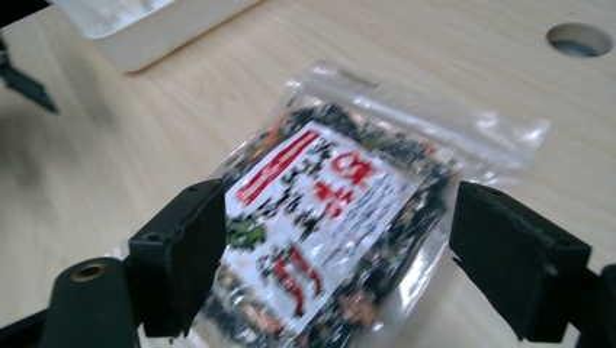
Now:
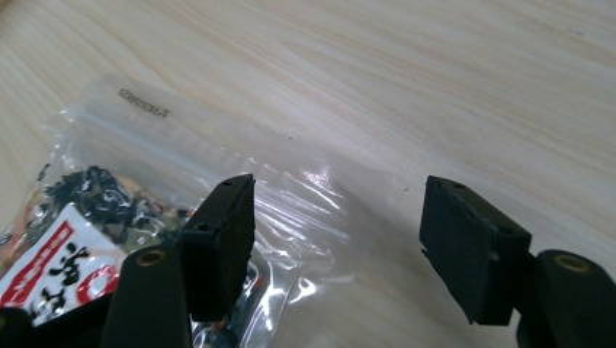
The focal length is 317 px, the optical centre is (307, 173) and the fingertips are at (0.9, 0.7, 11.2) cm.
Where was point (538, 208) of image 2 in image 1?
out of view
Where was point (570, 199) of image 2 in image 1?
out of view
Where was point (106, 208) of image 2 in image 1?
[344, 125]
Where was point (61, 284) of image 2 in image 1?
[319, 158]
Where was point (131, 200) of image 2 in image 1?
[360, 124]
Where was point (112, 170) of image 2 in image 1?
[342, 108]
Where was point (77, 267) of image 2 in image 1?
[330, 150]
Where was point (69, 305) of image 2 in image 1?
[325, 169]
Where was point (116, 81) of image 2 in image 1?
[336, 65]
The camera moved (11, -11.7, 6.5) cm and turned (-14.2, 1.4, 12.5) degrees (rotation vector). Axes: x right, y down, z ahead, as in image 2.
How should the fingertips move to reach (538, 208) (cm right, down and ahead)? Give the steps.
Same point in image 1: out of view, so can't triangulate
Depth by eye ≈ 12.4 cm
Right of the camera = (x − centre x) × depth ÷ focal length = (538 − 307) × 12.4 ÷ 317 = 9.0 cm
Down from the camera = (y − centre y) × depth ÷ focal length = (208 − 173) × 12.4 ÷ 317 = 1.4 cm
From the fingertips = (right, down, depth) − fingertips = (9.0, 1.4, 12.4) − (0.9, 0.7, 11.2) = (8.1, 0.7, 1.2) cm
Would closing now pinch that exact spot? no
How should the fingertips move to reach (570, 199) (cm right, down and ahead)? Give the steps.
Same point in image 1: out of view, so can't triangulate
Depth by eye ≈ 12.2 cm
Right of the camera = (x − centre x) × depth ÷ focal length = (570 − 307) × 12.2 ÷ 317 = 10.1 cm
Down from the camera = (y − centre y) × depth ÷ focal length = (199 − 173) × 12.2 ÷ 317 = 1.0 cm
From the fingertips = (right, down, depth) − fingertips = (10.1, 1.0, 12.2) − (0.9, 0.7, 11.2) = (9.2, 0.3, 1.0) cm
Would closing now pinch that exact spot? no
